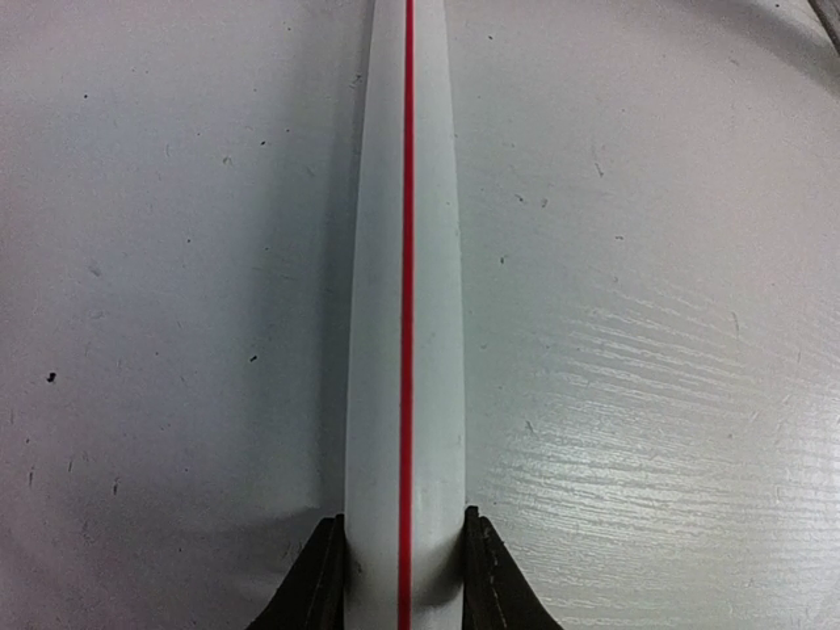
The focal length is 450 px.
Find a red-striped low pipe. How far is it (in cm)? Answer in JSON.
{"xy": [403, 495], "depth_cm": 8.9}
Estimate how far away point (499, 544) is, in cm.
7.6
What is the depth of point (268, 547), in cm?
9.4
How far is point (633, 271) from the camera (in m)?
0.119
